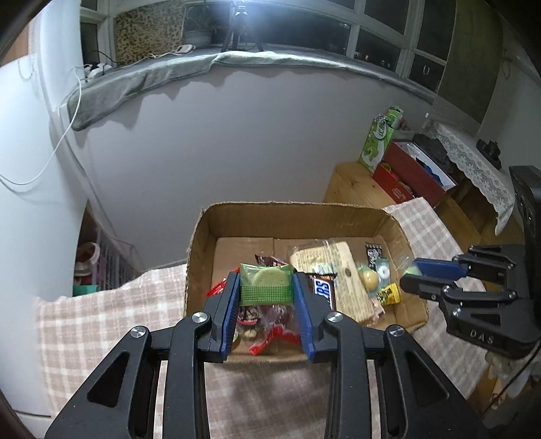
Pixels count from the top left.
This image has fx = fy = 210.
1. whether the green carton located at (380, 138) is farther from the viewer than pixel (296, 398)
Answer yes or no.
yes
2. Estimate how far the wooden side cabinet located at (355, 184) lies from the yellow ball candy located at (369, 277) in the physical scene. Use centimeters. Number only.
65.2
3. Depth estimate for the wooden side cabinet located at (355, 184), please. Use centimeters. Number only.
79.1
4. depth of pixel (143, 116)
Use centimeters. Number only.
41.8
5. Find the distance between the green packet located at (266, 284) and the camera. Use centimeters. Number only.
12.4
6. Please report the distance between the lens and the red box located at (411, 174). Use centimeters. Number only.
65.4
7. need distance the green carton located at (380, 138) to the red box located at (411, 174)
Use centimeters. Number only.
20.1
